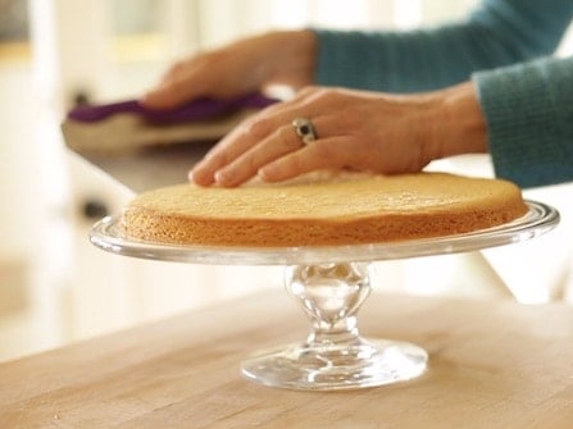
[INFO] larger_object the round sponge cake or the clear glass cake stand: clear glass cake stand
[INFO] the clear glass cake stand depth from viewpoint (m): 1.15
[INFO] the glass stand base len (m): 0.11
